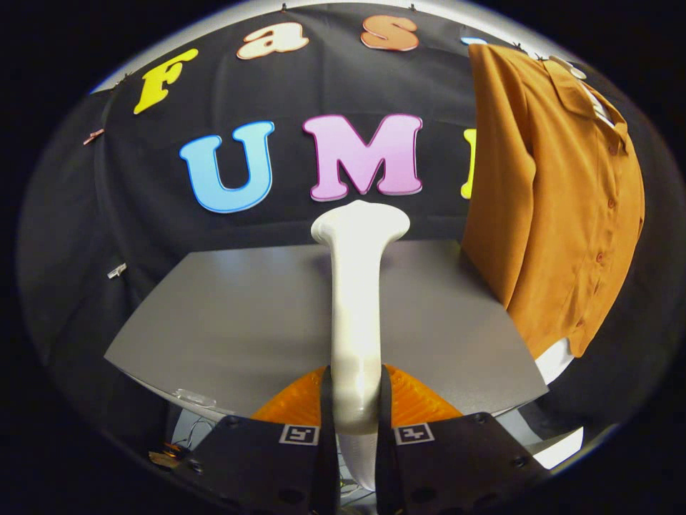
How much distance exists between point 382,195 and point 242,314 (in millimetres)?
593

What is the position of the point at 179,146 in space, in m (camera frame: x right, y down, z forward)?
(-0.519, -0.402, 0.517)

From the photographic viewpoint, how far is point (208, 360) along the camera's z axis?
0.650ft

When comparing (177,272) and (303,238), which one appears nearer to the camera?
(177,272)

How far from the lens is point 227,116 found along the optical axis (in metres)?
0.504

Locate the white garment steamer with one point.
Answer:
(356, 300)

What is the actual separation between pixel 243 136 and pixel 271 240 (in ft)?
1.313

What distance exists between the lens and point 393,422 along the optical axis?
0.069m

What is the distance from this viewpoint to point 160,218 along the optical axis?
0.629m

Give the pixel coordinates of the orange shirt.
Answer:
[560,193]

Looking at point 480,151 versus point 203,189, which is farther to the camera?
point 203,189

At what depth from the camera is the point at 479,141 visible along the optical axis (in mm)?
220

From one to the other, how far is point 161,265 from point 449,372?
99.8 centimetres

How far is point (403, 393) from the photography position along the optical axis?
94 mm

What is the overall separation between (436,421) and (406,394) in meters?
0.033

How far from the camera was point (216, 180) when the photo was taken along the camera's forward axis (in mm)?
610

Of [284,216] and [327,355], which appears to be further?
[284,216]

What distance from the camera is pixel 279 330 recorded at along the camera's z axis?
238mm

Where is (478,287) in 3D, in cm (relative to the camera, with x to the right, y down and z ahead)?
(17.6, 4.3, 26.6)

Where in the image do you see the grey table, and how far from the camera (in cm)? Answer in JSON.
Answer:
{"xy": [239, 322], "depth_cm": 25.0}
